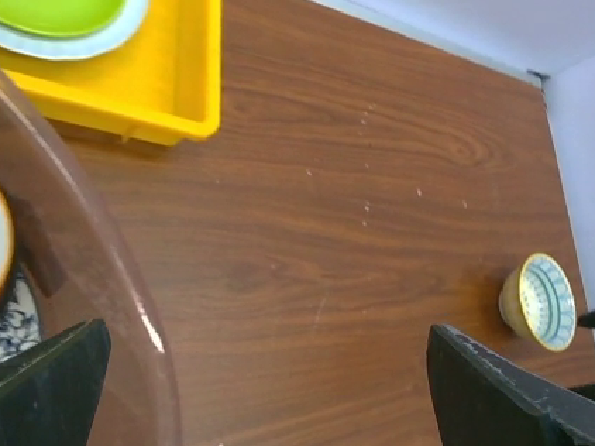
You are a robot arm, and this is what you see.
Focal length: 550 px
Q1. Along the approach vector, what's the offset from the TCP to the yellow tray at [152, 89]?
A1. 13.7 in along the approach axis.

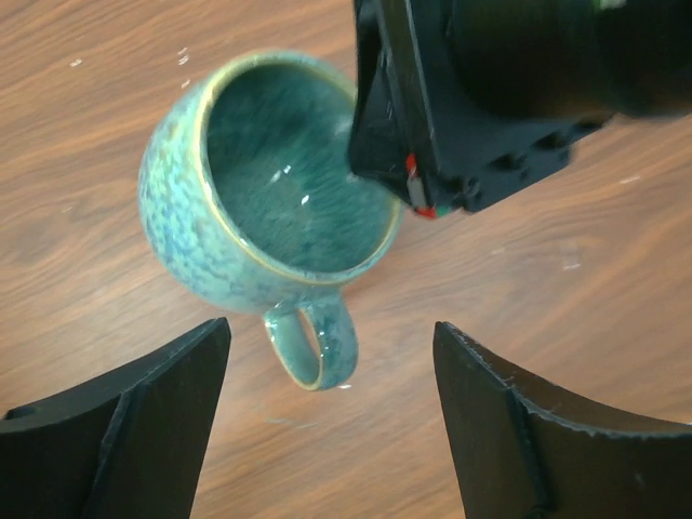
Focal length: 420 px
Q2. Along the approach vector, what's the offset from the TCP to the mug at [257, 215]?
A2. 3.4 in along the approach axis.

